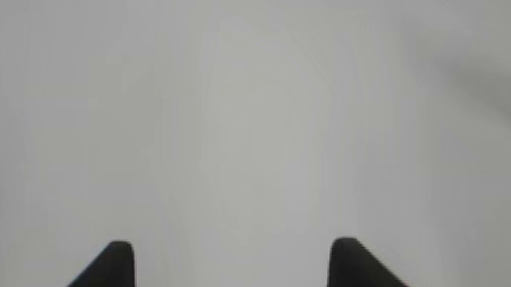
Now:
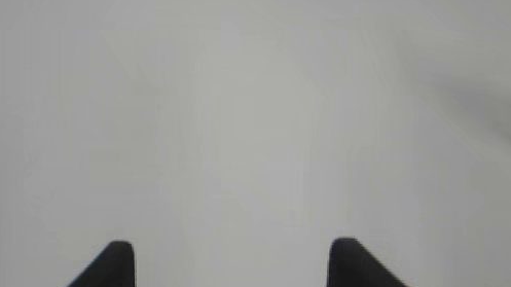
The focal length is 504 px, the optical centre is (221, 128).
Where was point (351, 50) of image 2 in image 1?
[358, 35]
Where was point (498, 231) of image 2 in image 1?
[499, 209]
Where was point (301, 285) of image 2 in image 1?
[310, 260]
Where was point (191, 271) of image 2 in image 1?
[206, 247]
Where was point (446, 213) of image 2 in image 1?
[450, 192]
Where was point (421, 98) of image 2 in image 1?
[426, 81]
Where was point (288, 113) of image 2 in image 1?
[297, 97]
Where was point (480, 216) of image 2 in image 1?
[482, 194]
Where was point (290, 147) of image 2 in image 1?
[299, 130]
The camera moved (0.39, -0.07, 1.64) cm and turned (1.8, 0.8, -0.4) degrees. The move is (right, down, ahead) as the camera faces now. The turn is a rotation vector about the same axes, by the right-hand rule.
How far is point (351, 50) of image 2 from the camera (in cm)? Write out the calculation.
Match in image 1: (358, 35)
Lens distortion: small
Without the rotation = (358, 35) rotated by (-1.8, -0.8, 0.4) degrees = (350, 53)
Shift in y = 53 - 50 = 3 px, too small to triangulate
Depth: about 50.3 cm
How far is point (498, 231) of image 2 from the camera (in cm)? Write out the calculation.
Match in image 1: (499, 209)
Lens distortion: small
Without the rotation = (499, 209) rotated by (-1.8, -0.8, 0.4) degrees = (491, 227)
Shift in x = 491 - 498 = -7 px, too small to triangulate
Depth: about 37.4 cm
